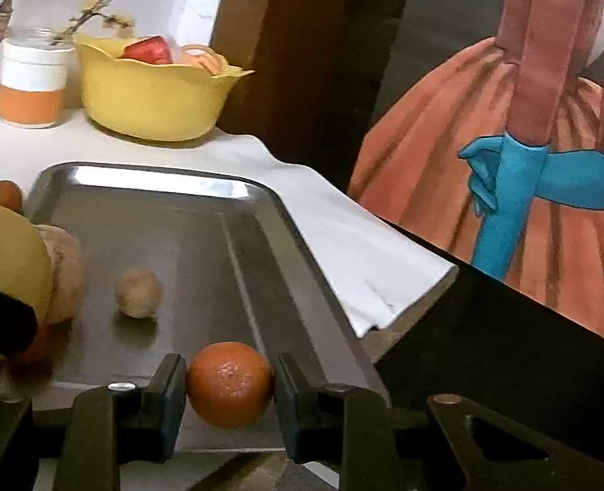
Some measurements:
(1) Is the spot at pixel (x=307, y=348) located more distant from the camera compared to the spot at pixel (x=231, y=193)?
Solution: No
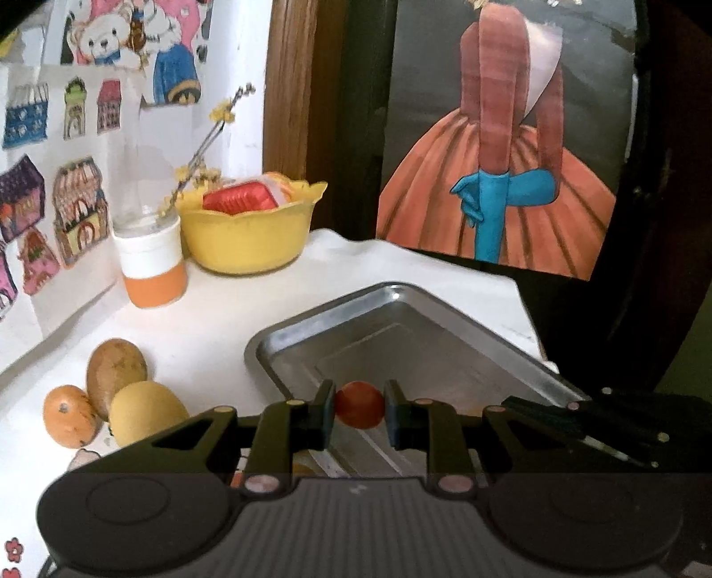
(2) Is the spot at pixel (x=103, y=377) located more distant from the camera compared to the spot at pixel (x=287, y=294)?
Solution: No
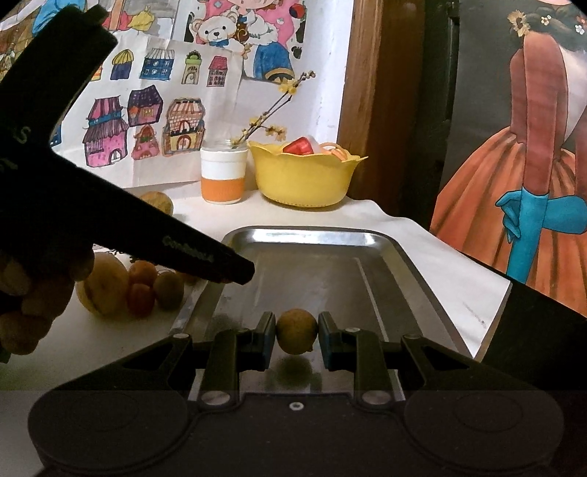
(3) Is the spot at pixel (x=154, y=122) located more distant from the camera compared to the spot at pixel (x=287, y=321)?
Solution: Yes
